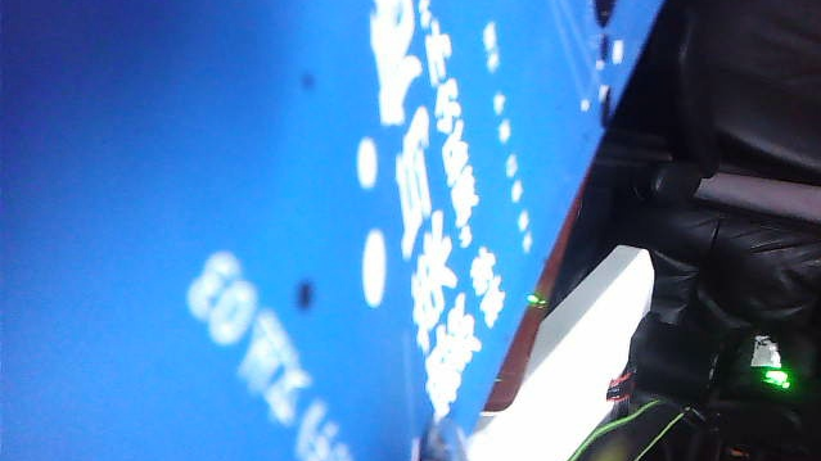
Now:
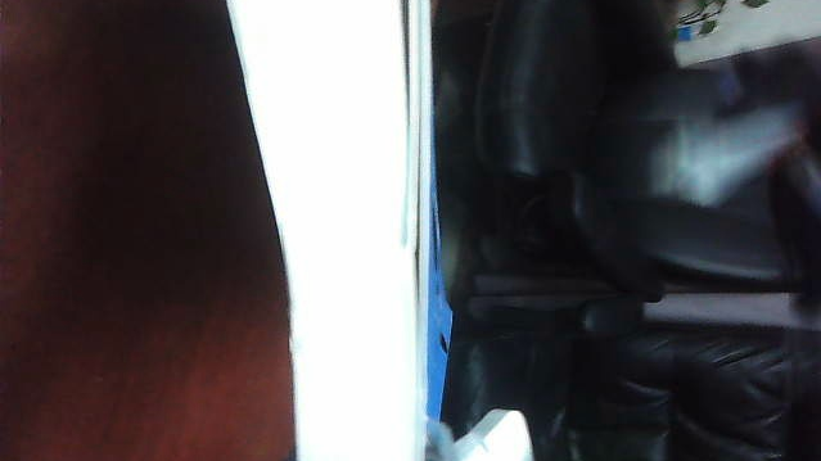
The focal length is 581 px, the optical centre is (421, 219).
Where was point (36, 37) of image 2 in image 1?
out of view
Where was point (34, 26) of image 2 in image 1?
out of view
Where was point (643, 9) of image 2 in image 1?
out of view
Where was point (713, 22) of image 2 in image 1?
out of view
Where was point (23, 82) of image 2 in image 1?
out of view
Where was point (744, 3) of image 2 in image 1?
out of view
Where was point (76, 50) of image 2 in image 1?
out of view
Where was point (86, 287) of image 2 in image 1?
out of view
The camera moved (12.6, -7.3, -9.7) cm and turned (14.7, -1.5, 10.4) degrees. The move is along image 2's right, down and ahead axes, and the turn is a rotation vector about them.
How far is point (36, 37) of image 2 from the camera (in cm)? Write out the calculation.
Match in image 1: out of view, so can't triangulate
Estimated depth ≈ 22.9 cm
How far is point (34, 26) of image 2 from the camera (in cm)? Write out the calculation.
Match in image 1: out of view, so can't triangulate
Estimated depth ≈ 22.8 cm
